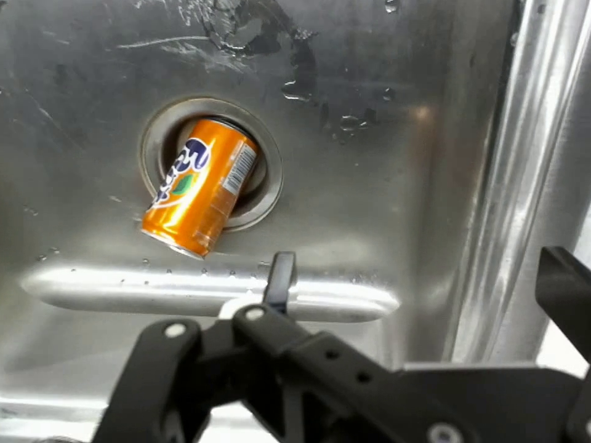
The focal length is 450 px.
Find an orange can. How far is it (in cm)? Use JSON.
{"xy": [188, 213], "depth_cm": 32.2}
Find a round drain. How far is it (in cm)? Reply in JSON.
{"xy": [171, 125], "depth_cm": 33.5}
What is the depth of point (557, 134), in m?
0.21
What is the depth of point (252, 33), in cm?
29.9
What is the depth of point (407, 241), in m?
0.36
